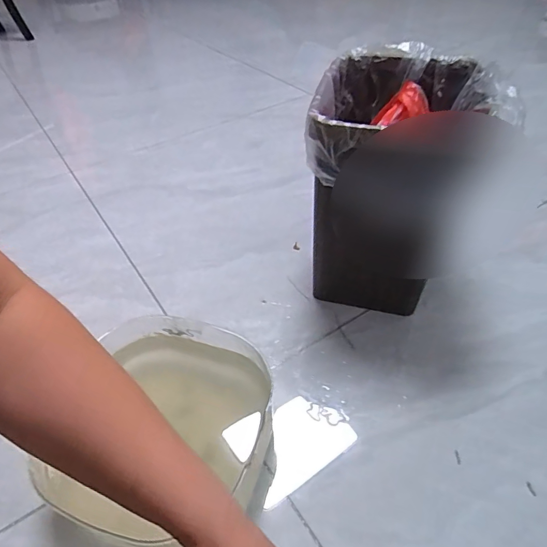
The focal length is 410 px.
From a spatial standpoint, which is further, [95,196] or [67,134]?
[67,134]

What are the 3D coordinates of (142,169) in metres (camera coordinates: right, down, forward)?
(-0.345, -0.271, 1.060)

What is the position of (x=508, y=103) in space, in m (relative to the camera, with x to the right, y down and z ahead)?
(0.284, -0.205, 0.511)

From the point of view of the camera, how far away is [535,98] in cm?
134.2

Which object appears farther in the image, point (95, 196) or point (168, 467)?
point (95, 196)

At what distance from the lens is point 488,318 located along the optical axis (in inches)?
25.93

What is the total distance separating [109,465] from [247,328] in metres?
0.422

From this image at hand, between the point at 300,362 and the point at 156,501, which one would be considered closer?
the point at 156,501

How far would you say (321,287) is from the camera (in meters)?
0.708

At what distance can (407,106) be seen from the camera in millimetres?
567

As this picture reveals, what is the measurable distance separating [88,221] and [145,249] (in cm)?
18.6

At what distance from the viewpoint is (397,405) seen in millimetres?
570

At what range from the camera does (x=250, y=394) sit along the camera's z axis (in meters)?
0.546

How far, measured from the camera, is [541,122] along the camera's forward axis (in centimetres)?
123.0

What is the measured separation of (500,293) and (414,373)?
22.3 centimetres

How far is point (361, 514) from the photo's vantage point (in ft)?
1.563

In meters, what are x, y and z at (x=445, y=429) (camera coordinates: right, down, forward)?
(0.227, 0.207, 0.544)

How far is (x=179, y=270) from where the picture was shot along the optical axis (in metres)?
0.775

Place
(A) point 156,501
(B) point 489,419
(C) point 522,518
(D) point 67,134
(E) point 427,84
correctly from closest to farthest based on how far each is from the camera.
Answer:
1. (A) point 156,501
2. (C) point 522,518
3. (B) point 489,419
4. (E) point 427,84
5. (D) point 67,134

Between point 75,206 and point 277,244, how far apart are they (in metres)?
0.508

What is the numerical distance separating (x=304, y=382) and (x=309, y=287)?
0.184m

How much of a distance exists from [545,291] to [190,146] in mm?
931

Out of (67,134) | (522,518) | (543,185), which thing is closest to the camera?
(522,518)
